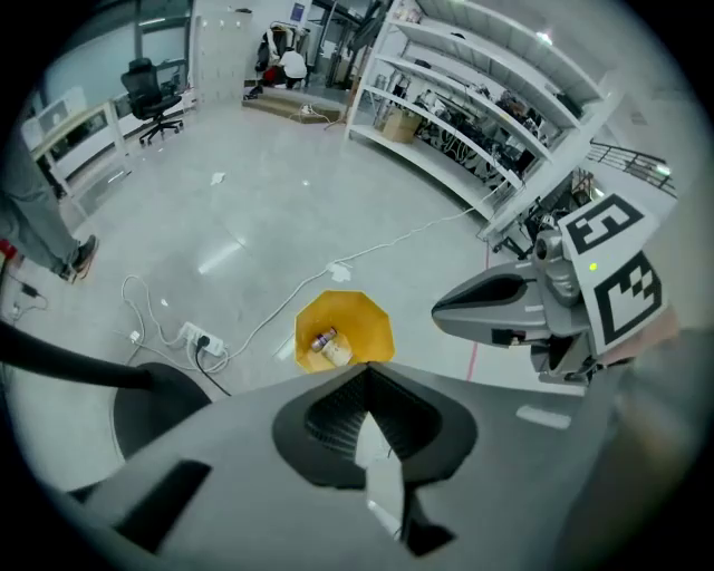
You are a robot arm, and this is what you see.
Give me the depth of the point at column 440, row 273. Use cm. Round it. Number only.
98

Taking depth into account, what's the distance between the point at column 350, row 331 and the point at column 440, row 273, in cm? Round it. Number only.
68

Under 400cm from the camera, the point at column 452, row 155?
yes

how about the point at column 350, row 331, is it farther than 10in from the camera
yes

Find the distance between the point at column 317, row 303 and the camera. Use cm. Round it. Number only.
39

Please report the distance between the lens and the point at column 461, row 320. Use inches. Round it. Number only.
5

